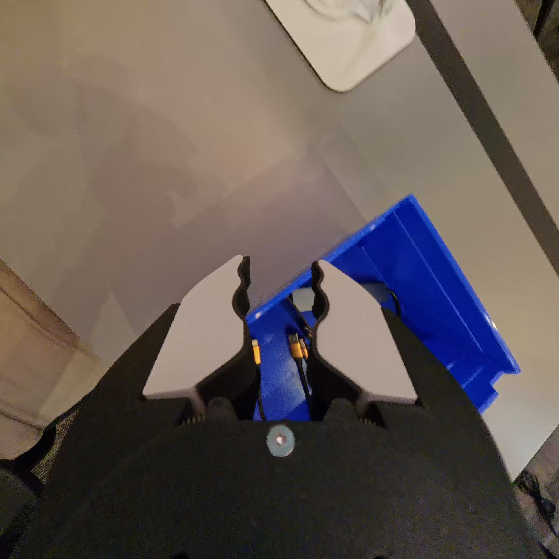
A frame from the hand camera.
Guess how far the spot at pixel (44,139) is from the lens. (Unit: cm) 24.2 cm
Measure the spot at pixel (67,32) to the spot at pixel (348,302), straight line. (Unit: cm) 39.6 cm
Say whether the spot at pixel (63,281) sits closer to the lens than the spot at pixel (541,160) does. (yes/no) yes
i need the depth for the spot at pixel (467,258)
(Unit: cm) 34.7 cm
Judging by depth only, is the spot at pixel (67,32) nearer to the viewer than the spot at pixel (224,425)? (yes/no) no
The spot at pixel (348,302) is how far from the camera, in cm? 9.3 cm
